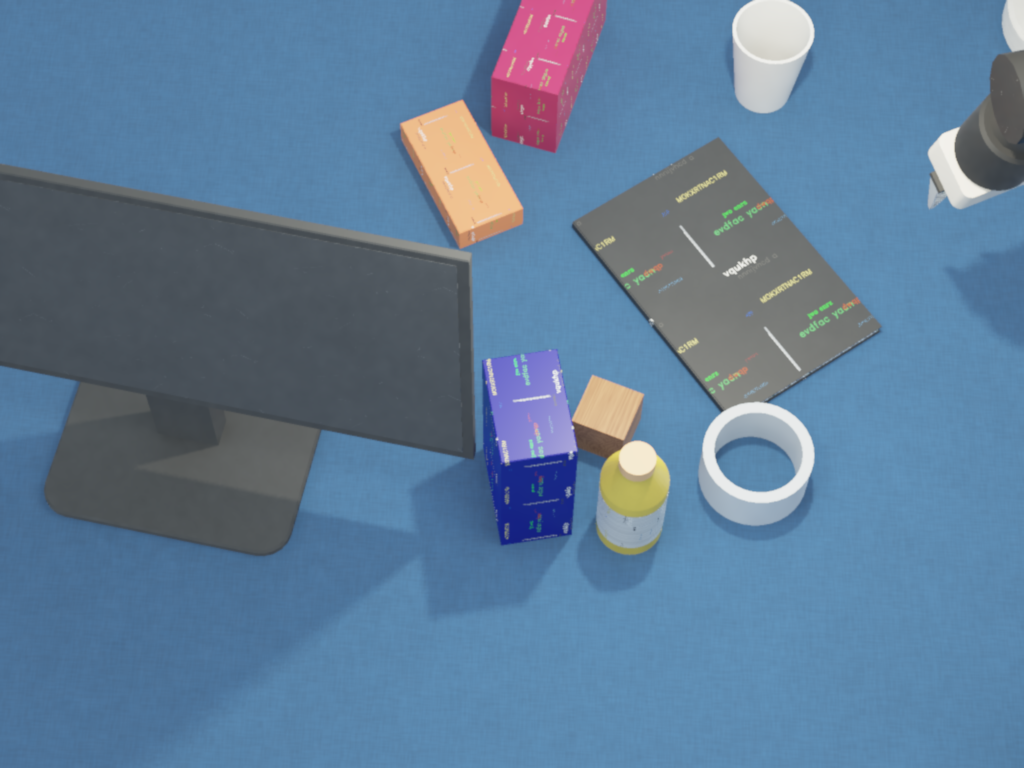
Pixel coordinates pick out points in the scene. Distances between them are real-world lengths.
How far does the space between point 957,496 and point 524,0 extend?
60.1cm

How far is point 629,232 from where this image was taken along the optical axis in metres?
1.982

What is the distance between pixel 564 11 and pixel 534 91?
0.297 feet

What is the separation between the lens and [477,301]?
6.430ft

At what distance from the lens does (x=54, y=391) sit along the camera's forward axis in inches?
75.40

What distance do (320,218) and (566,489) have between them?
1.317 feet

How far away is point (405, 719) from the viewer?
5.833 feet

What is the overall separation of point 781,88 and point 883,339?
0.260 m

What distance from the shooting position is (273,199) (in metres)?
2.009

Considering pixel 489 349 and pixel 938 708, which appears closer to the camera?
pixel 938 708

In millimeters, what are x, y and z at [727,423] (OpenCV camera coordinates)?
(186, 34, 1854)

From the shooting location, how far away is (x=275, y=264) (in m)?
1.548

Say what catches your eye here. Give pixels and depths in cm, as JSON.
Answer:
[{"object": "box", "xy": [461, 174], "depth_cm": 198.9}]

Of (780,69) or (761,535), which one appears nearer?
(761,535)

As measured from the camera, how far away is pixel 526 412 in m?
1.721

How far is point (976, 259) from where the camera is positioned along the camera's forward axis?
1983mm

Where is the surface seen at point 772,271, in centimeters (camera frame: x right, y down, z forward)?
(23.8, -10.3, 196.4)

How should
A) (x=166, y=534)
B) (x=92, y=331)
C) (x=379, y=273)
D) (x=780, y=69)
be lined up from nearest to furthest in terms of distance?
(x=379, y=273) → (x=92, y=331) → (x=166, y=534) → (x=780, y=69)
